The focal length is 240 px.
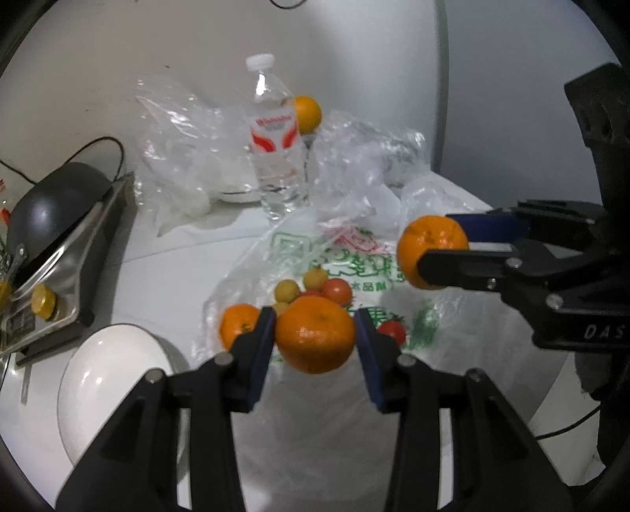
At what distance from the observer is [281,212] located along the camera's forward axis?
0.318 m

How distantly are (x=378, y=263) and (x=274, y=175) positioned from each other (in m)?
0.161

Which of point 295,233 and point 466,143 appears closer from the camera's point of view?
point 295,233

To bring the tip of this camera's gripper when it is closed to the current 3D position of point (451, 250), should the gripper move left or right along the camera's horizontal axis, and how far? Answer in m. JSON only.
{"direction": "right", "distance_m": 0.063}

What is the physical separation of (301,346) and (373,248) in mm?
184

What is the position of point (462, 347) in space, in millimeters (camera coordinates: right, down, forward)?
(134, 83, 173)

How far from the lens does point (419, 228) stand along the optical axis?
122 mm

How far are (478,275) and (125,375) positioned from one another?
0.943 ft

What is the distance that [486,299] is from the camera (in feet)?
0.663

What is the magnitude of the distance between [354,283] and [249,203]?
0.236 m

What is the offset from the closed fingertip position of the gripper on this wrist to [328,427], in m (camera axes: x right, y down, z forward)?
(0.011, 0.090, 0.011)

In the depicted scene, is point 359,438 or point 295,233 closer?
point 359,438

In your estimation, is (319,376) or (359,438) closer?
(359,438)

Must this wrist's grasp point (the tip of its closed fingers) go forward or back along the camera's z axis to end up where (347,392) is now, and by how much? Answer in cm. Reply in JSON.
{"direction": "forward", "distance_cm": 3.2}

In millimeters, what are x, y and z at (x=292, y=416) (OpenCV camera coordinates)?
(-15, 121, 149)

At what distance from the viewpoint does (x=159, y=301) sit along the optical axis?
0.244 m

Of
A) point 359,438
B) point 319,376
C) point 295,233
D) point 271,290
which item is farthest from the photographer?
point 295,233

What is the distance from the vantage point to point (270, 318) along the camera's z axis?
108 millimetres

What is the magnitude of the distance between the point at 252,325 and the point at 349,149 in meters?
0.205

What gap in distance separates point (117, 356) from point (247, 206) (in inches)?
11.59

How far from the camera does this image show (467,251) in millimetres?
92

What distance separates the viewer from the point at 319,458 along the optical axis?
12.3 cm

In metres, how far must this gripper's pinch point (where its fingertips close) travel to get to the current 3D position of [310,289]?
0.096

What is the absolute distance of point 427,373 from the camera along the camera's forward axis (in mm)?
68

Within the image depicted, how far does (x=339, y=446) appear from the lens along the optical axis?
12.9 centimetres

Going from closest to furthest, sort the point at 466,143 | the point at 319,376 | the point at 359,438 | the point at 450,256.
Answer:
1. the point at 450,256
2. the point at 359,438
3. the point at 319,376
4. the point at 466,143

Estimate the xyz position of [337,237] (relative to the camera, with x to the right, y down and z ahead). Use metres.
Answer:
(0.025, -0.018, 0.252)
